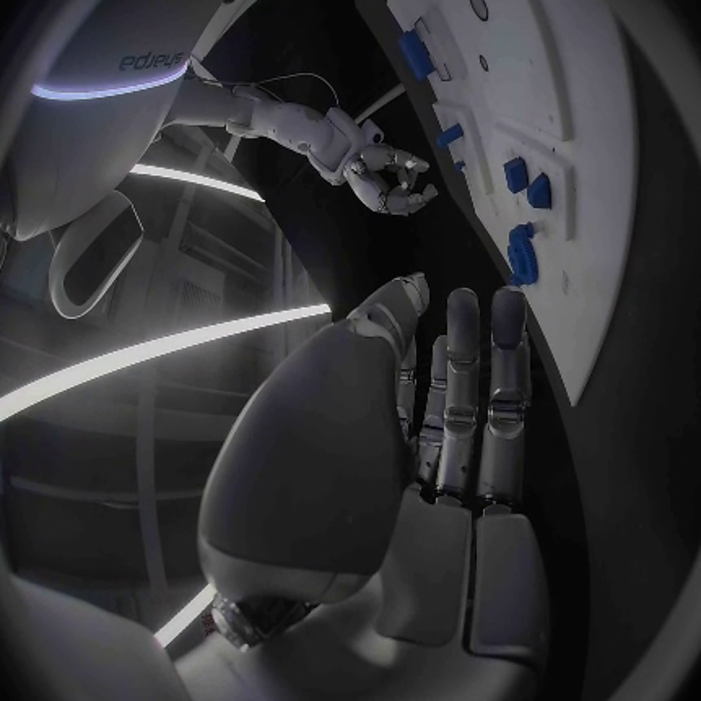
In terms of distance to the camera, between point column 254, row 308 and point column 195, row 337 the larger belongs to point column 254, row 308.
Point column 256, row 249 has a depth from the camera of 8 feet.
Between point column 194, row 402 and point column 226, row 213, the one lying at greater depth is point column 226, row 213.
